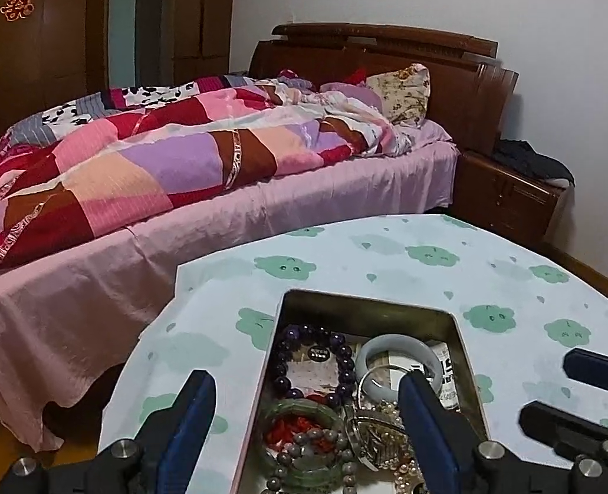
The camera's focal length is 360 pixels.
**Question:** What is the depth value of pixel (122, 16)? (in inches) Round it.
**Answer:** 114

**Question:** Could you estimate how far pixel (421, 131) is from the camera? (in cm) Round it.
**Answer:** 163

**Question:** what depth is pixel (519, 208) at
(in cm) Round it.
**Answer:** 143

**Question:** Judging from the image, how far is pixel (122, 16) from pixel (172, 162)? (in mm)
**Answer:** 3412

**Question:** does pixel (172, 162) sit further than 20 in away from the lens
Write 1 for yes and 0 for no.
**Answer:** 1

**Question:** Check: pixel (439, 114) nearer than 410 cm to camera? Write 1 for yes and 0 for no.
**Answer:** 1

